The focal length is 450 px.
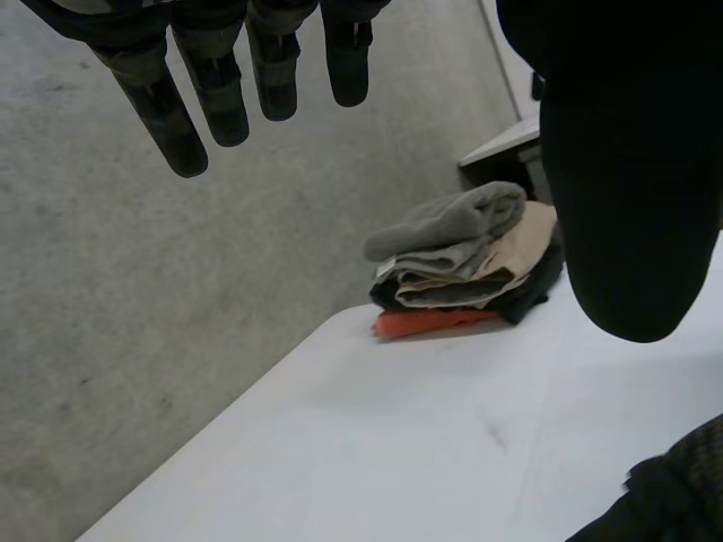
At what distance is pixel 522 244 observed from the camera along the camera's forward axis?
589 millimetres

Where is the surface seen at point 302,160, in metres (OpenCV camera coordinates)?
(-0.143, -0.269, 1.047)

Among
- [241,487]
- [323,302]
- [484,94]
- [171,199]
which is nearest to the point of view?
[241,487]

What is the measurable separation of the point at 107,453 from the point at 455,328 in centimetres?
52.2

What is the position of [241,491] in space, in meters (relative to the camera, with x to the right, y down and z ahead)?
(-0.137, 0.245, 0.497)

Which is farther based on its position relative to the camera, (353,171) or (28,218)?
(353,171)

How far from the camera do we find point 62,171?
63.6 centimetres

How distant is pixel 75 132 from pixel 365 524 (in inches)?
26.48

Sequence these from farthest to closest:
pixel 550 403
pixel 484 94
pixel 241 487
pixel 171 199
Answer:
pixel 484 94
pixel 171 199
pixel 241 487
pixel 550 403

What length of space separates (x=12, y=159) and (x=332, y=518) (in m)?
0.613

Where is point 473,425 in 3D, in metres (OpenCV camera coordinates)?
(0.110, 0.149, 0.437)

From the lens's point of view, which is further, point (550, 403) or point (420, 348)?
point (420, 348)

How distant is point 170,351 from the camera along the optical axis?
70.8 cm

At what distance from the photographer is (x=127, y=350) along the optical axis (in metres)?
0.658

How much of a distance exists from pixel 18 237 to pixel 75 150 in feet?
0.519

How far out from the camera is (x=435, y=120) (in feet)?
5.480

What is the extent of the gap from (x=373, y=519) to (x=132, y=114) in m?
0.718

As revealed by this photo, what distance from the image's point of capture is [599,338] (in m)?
0.486

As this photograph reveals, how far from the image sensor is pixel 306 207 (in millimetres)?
1029

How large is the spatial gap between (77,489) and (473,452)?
51.9 cm

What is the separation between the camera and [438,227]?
0.589m

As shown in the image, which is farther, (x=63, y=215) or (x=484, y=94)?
(x=484, y=94)

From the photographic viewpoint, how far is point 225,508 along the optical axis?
18.91 inches
